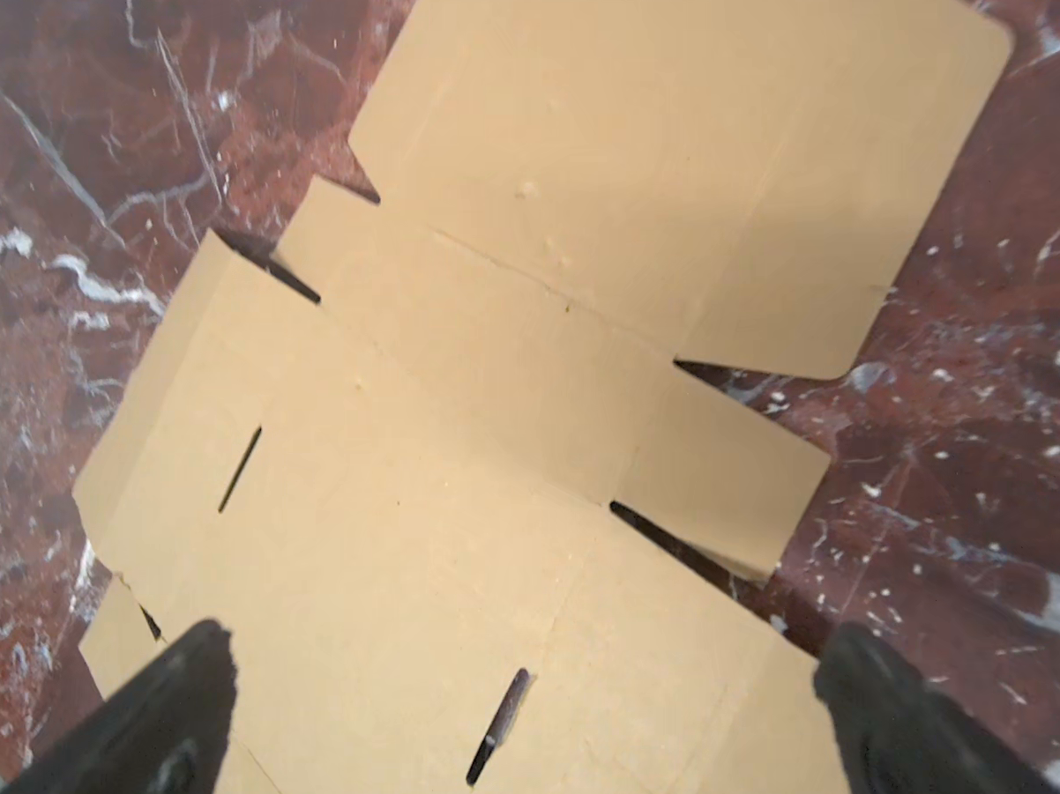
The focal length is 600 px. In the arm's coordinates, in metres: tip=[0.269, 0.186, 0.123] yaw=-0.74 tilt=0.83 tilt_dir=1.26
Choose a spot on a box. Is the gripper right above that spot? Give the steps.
Box: pixel (565, 324)
Going straight down, the gripper lands at: (660, 571)
Offset right in the image ≈ -0.033 m
Offset up in the image ≈ 0.078 m
Image right, in the arm's axes = (cos(yaw), sin(yaw)) = (cos(-0.74), sin(-0.74)) = (0.738, -0.674)
Image up, in the arm's axes = (-sin(yaw), cos(yaw)) = (0.674, 0.738)
Move = offset right * image right + offset up * image up = -0.033 * (0.738, -0.674) + 0.078 * (0.674, 0.738) = (0.028, 0.080) m
Target = tip + move = (0.269, 0.186) + (0.028, 0.080) = (0.297, 0.266) m
Length of the move = sqrt(0.028^2 + 0.080^2) = 0.085 m
Lined up (within 0.02 m)? 0.085 >= 0.02, so no
